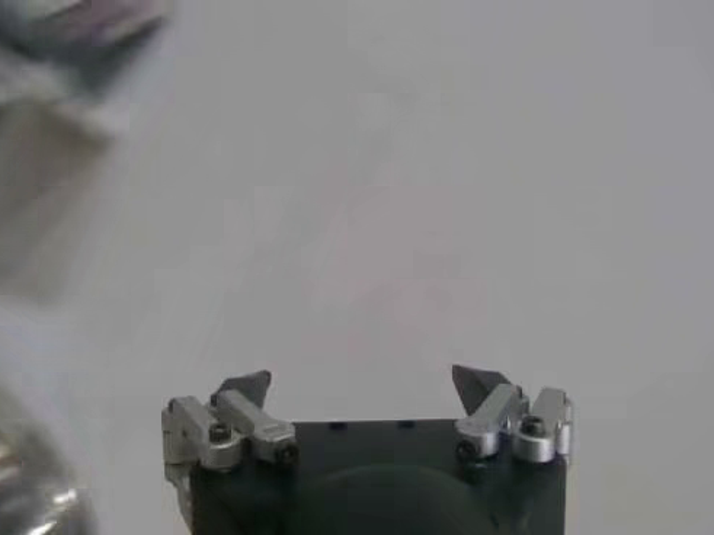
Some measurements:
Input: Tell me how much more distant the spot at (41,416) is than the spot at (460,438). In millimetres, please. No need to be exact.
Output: 438 mm
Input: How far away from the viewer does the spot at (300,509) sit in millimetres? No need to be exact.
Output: 125 mm
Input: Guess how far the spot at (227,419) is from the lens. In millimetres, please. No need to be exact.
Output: 166 mm
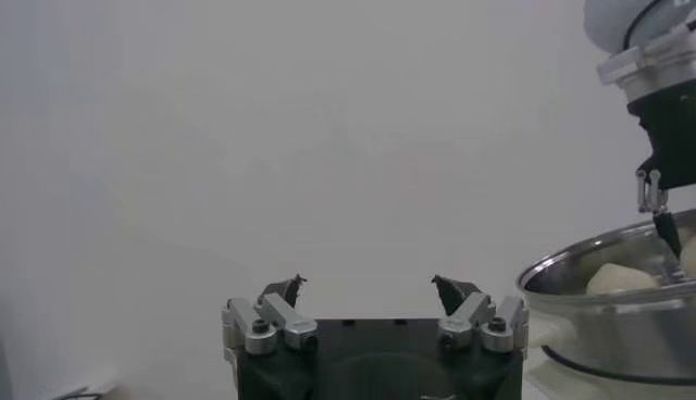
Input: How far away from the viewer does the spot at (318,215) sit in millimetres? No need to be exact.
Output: 661 mm
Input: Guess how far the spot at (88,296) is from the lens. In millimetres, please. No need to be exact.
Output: 653 mm
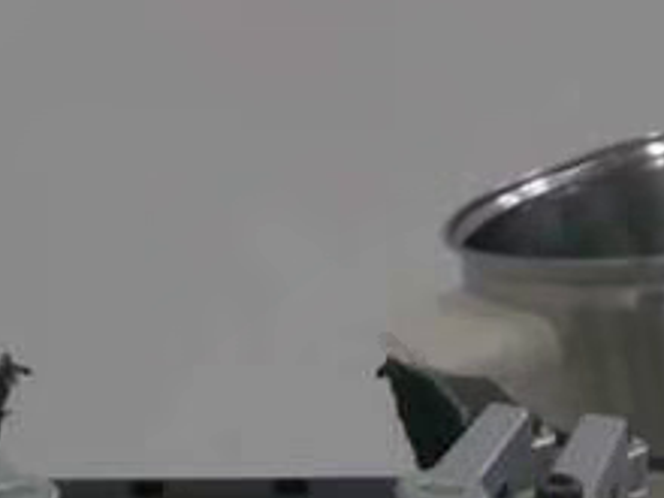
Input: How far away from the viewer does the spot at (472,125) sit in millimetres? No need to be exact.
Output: 718 mm
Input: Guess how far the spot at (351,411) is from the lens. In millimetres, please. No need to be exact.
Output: 729 mm
